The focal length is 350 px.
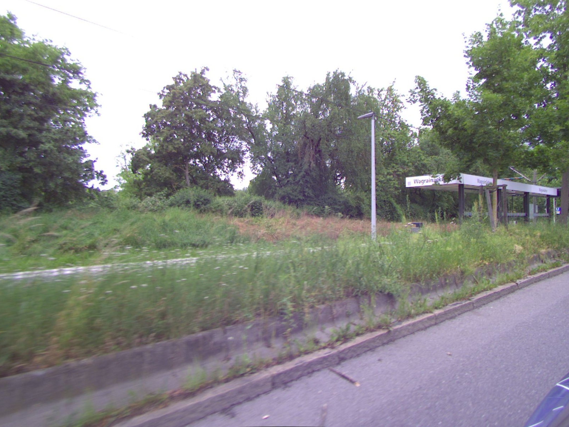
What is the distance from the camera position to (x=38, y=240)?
14739 millimetres

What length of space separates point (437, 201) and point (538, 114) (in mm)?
30481

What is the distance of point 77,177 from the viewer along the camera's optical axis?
2048cm

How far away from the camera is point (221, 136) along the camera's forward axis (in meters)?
29.0

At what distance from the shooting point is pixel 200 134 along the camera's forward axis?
91.5 ft

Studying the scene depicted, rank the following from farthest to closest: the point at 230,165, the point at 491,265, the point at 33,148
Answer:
the point at 230,165 → the point at 33,148 → the point at 491,265

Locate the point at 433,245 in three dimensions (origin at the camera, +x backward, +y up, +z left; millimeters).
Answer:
(-6660, -576, -2812)

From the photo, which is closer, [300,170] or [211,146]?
[300,170]

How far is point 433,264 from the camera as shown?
6026 mm

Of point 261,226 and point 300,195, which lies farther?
point 300,195

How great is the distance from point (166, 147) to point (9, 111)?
9323 mm

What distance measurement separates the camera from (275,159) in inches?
1131

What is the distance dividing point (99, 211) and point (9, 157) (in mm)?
4758

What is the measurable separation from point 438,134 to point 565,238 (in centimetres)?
489

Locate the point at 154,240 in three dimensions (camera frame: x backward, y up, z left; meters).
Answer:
(-16.90, -1.25, 6.23)

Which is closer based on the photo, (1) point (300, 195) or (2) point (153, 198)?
(2) point (153, 198)

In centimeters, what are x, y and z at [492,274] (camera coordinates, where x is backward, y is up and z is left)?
(-713, -117, -418)

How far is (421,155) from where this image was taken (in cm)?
3493

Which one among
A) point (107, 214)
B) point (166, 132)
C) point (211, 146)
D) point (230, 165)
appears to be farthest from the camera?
point (211, 146)

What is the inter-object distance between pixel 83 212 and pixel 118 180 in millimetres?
40050

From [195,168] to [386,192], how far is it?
17253 mm

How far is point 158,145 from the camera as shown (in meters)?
25.7

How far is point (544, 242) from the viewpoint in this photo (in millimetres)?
10006
